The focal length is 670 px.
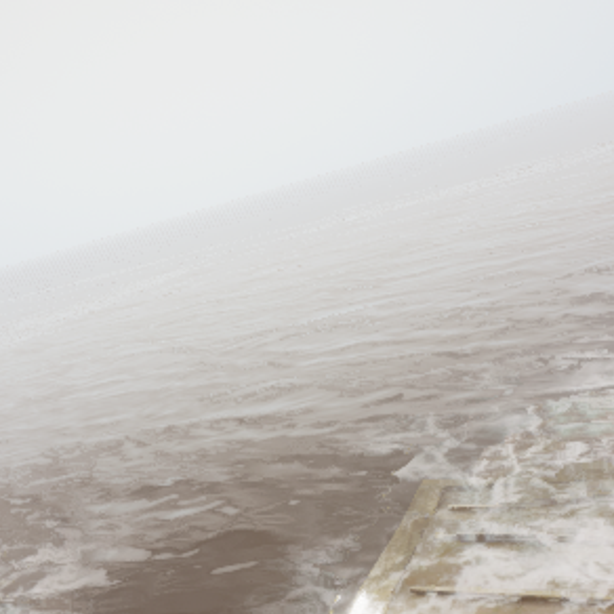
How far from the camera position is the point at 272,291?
5267 centimetres

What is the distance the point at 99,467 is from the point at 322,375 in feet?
30.8

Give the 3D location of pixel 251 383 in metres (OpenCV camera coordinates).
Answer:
(-2.43, 3.40, 28.25)

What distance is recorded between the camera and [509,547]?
1105 cm

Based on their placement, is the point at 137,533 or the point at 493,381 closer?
the point at 137,533

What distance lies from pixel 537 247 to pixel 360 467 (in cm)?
2807

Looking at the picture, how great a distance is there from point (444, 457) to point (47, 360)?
3911 cm

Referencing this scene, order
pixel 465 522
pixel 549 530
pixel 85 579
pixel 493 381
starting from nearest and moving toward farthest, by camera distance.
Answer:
1. pixel 549 530
2. pixel 465 522
3. pixel 85 579
4. pixel 493 381

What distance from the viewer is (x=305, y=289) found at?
49.3m

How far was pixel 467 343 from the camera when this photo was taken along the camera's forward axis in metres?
26.1

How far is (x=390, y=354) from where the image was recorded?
89.8 ft

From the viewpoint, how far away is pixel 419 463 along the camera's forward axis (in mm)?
16894

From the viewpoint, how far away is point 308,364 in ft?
94.9

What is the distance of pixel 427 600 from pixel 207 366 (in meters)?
24.5

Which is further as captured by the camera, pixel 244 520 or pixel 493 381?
pixel 493 381

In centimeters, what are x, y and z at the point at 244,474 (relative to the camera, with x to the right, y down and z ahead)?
(-183, 491, 1887)

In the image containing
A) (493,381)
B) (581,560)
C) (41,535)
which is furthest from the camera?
(493,381)

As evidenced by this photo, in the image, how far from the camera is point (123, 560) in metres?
15.4

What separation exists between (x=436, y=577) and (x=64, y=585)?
30.1 ft

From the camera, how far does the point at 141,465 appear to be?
852 inches

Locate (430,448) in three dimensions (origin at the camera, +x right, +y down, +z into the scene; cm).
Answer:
(319, 383, 1762)

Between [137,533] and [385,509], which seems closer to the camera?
[385,509]

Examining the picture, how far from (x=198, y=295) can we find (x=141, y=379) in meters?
28.4
